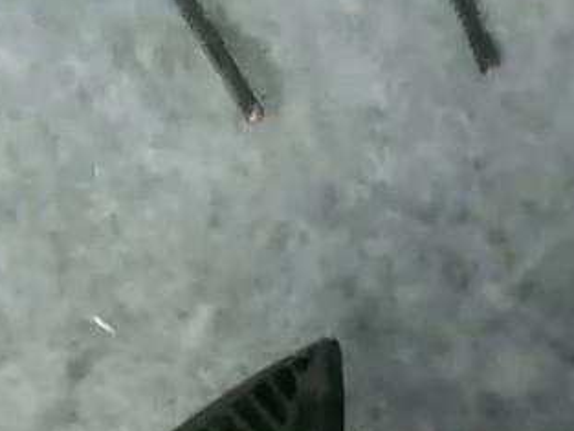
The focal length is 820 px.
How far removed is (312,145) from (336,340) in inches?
1.33

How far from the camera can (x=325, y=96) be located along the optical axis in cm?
14.4

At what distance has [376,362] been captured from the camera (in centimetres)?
13.7

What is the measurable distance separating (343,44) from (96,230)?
0.173ft

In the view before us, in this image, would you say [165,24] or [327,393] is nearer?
[327,393]

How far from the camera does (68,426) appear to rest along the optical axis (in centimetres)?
14.4

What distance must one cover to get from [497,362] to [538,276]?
1.6 centimetres

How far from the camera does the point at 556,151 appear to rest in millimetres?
137

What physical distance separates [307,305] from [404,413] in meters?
0.024

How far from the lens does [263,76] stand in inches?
5.76

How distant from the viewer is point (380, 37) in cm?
14.4

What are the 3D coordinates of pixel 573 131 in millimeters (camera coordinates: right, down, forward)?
(49, -15, 137)

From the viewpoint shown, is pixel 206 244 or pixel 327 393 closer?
pixel 327 393

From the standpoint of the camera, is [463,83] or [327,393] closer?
[327,393]

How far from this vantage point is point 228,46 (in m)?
0.148

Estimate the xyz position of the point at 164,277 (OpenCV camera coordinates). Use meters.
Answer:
(-0.020, 0.011, 0.144)

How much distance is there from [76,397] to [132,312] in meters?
0.016

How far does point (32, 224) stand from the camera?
0.149 m

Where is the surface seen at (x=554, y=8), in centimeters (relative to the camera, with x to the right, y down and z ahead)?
(4.7, -3.7, 14.0)

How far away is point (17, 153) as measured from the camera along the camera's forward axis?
0.151 metres

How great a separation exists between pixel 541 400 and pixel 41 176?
9.3 centimetres
